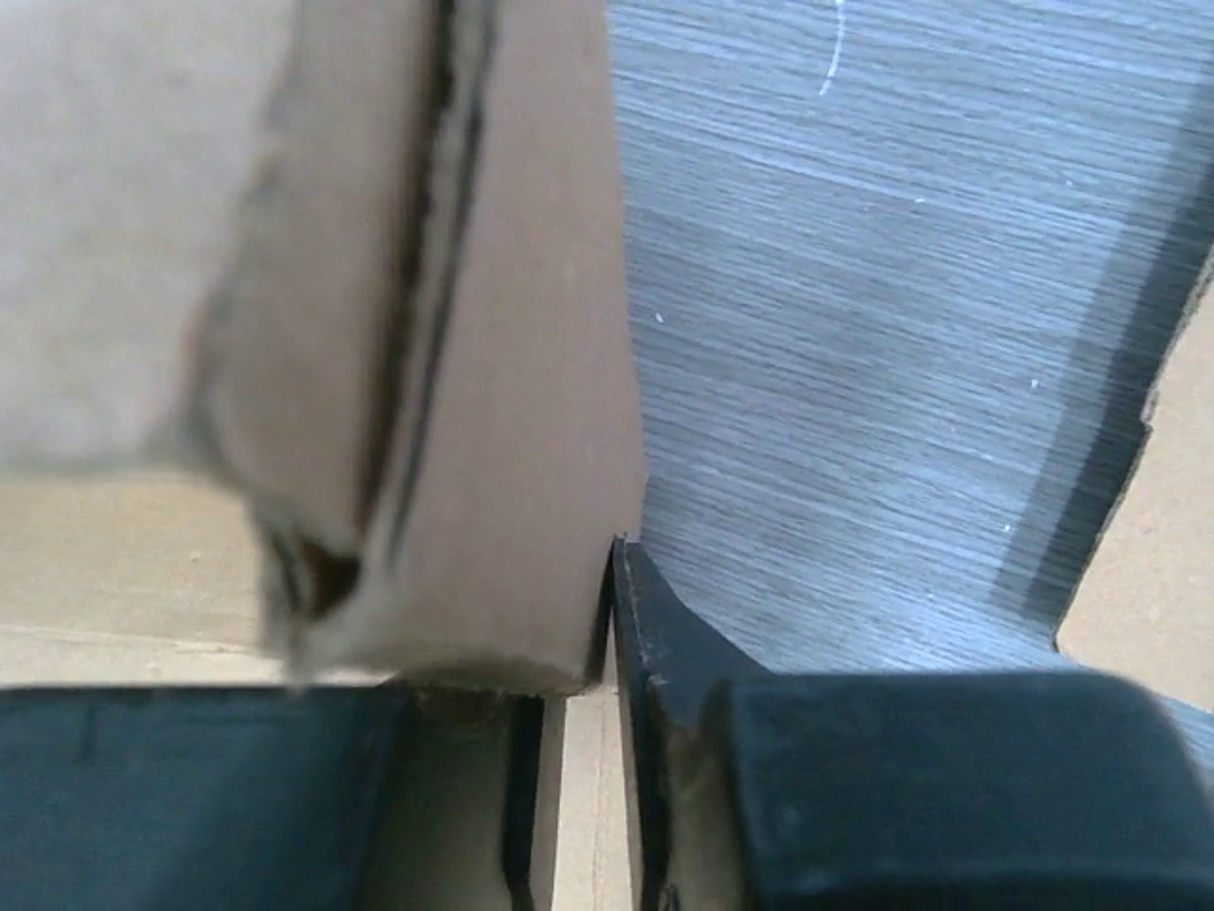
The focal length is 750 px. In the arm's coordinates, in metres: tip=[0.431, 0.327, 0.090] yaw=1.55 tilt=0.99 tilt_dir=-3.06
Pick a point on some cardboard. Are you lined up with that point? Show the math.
Cardboard: at (1140, 617)
Going straight down, the gripper lands at: (623, 550)
Error right in the image ~ 0.129 m
Error up in the image ~ -0.016 m
Image right, in the arm's axes = (cos(yaw), sin(yaw)) = (cos(1.55), sin(1.55)) = (0.021, 1.000)
Image up, in the arm's axes = (-sin(yaw), cos(yaw)) = (-1.000, 0.021)
Move = error right * image right + error up * image up = 0.129 * (0.021, 1.000) + (-0.016) * (-1.000, 0.021) = (0.019, 0.129) m
Target = tip + move = (0.431, 0.327) + (0.019, 0.129) = (0.450, 0.456) m
Length of the move = sqrt(0.019**2 + 0.129**2) = 0.130 m
Lined up (within 0.02 m)? 0.130 >= 0.02, so no
